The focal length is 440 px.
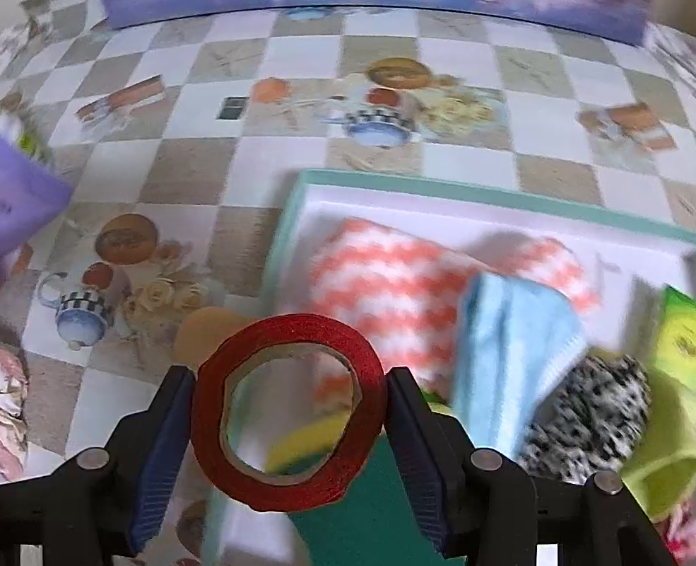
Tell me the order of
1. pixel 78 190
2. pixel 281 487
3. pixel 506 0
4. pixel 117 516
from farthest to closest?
1. pixel 506 0
2. pixel 78 190
3. pixel 281 487
4. pixel 117 516

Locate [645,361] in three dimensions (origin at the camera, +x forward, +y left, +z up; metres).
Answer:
(0.205, -0.173, -0.047)

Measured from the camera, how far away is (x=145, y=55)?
0.351 metres

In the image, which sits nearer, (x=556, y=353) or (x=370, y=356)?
(x=370, y=356)

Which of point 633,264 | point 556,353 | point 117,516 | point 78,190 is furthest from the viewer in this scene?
point 78,190

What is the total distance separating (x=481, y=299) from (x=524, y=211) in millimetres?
100

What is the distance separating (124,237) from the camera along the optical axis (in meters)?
0.269

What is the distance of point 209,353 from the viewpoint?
0.219 meters

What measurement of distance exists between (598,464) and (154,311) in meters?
0.254

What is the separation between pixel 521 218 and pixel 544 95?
0.435 feet

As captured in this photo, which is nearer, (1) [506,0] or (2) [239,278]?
(2) [239,278]

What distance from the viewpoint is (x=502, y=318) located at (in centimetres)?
17.2

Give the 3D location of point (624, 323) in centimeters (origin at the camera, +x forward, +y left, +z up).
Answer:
(22.8, -17.2, -2.7)

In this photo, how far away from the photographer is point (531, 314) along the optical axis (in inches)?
6.83

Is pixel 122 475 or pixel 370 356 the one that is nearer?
pixel 122 475

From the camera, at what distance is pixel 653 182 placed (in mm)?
268

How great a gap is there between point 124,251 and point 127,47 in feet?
0.840

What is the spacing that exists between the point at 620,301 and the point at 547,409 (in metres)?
0.091

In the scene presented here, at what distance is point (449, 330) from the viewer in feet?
0.654

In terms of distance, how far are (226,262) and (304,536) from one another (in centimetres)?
16.8

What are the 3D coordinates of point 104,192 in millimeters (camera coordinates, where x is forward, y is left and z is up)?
(286, 183, 68)

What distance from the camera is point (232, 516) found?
0.197 meters

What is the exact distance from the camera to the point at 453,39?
329mm
